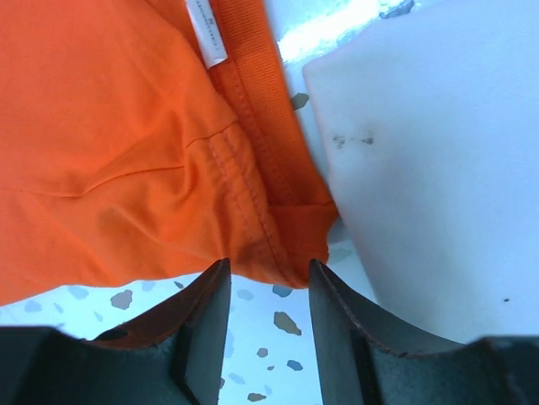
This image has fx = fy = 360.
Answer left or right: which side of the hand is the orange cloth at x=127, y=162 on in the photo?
left
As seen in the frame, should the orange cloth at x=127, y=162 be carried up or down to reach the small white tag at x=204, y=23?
up
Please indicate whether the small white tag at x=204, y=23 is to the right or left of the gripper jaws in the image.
left
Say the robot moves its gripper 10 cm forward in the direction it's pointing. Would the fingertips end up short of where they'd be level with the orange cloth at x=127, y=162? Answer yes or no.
no
